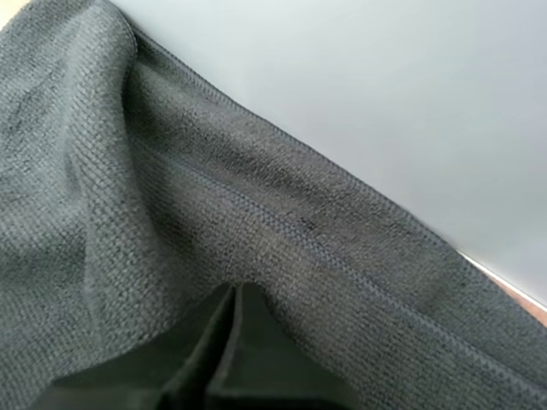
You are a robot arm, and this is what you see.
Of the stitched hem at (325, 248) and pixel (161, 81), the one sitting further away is pixel (161, 81).
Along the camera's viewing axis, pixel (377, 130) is 12.8cm out.
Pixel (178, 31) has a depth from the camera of 15.6cm.
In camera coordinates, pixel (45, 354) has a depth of 10.6cm.
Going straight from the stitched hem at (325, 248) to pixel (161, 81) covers 10.1cm.
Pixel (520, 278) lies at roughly 11.7cm from the camera.
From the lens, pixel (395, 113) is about 12.4cm away.
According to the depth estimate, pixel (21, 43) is 14.8cm from the camera.
